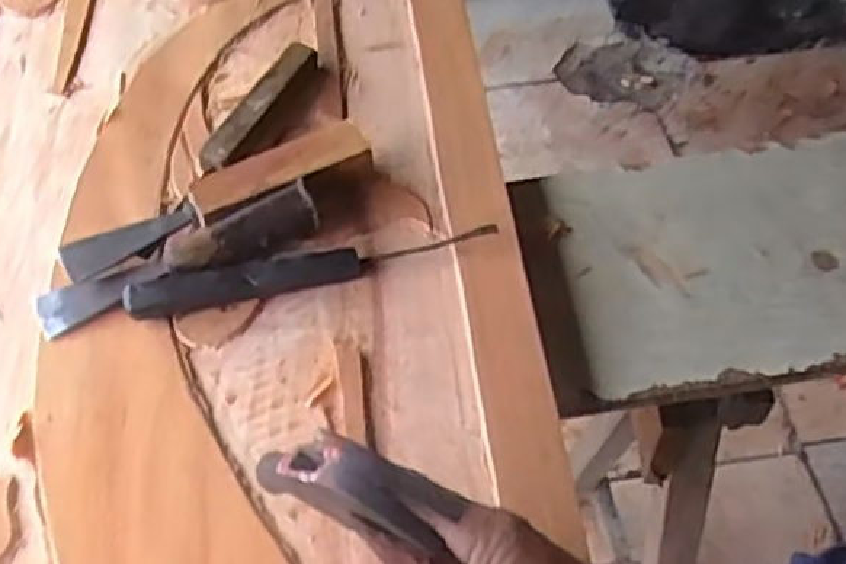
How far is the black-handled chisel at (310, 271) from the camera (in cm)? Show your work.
Opposite edges: (123, 304), (498, 231)
Real span ~ 25.5 cm
Span in the image = sqrt((498 - 123)**2 + (304 - 231)**2) = 382 px
Focal length ~ 910 px
Depth = focal length * real span / span in the image = 910 * 25.5 / 382 = 60.7 cm
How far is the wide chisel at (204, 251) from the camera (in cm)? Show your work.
Opposite edges: (42, 325), (314, 203)
Real span ~ 19.8 cm
Span in the image = sqrt((314 - 42)**2 + (325 - 203)**2) = 298 px
Depth = focal length * real span / span in the image = 910 * 19.8 / 298 = 60.5 cm
